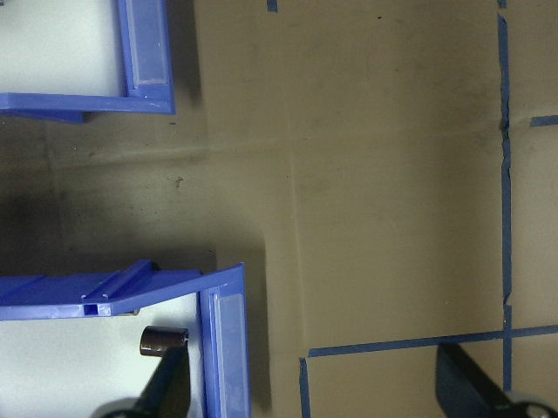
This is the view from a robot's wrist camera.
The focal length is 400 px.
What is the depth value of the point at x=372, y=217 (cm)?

44.4 cm

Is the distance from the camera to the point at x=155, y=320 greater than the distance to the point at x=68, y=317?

yep

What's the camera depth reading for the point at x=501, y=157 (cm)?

43.9 cm

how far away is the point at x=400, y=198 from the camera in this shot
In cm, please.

44.2 cm

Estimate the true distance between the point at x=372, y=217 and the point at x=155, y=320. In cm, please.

26.0 cm

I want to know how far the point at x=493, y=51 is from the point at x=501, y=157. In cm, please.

11.2 cm

